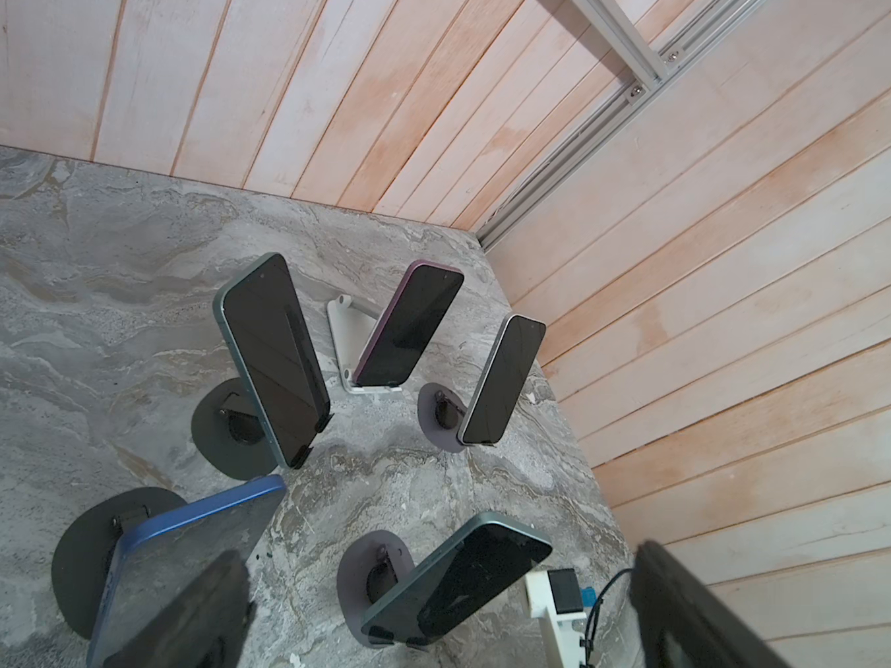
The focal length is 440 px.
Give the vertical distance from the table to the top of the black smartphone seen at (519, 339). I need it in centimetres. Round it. 15 cm
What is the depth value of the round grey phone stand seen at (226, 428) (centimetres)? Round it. 38 cm
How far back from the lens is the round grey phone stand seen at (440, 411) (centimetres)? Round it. 55 cm
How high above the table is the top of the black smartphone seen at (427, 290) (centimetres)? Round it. 14 cm
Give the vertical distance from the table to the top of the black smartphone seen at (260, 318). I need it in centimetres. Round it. 14 cm
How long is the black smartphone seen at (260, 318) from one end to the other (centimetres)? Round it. 15 cm
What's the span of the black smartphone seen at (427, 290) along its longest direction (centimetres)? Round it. 14 cm
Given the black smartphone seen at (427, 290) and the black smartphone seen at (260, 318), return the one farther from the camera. the black smartphone seen at (427, 290)
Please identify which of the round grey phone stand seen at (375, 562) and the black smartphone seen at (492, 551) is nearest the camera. the black smartphone
